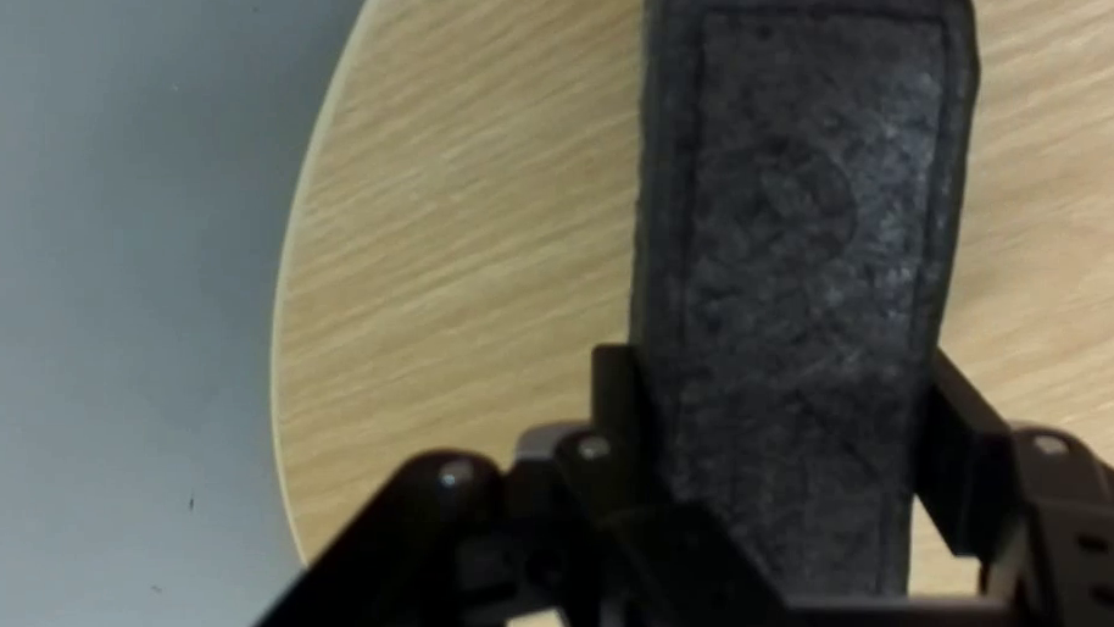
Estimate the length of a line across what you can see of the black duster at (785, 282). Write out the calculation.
Physical span ≈ 5.0 cm
Opposite edges: (634, 274), (944, 291)
Apparent span = √((944 - 634)² + (291 - 274)²) = 310 px
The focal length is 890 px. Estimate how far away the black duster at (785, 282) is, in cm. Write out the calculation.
Distance = focal length · physical span / apparent span = 890 · 5.0 / 310 = 14.4 cm
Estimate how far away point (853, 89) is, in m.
0.14
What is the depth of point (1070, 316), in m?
0.23
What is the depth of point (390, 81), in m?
0.19
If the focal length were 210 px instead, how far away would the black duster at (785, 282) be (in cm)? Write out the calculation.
Distance = focal length · physical span / apparent span = 210 · 5.0 / 310 = 3.4 cm
